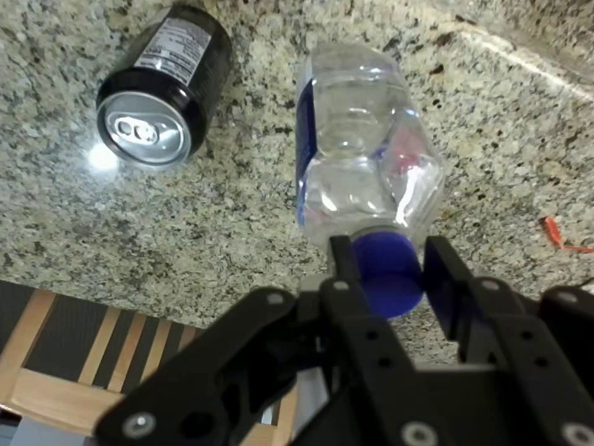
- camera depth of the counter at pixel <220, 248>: 521 millimetres
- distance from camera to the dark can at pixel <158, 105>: 254 millimetres
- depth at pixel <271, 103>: 383 millimetres
